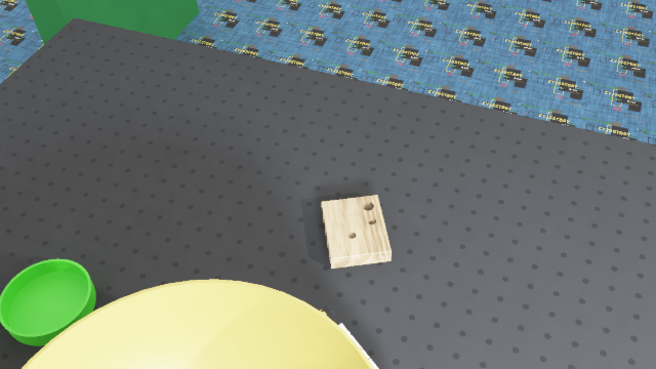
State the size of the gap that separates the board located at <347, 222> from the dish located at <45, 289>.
20 cm
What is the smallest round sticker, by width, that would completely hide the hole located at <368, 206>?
1 cm
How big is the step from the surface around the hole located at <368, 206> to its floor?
1 cm
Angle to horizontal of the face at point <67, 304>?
0 deg
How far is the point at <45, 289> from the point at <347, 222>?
26 cm
